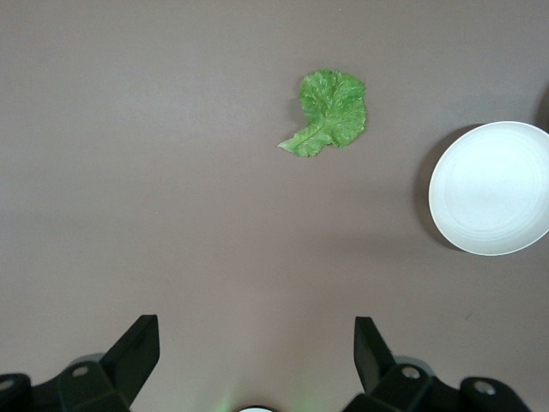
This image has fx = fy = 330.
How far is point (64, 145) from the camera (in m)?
0.61
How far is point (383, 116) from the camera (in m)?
0.57
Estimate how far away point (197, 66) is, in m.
0.57
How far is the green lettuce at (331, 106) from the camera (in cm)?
54.7
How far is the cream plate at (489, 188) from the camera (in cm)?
55.9
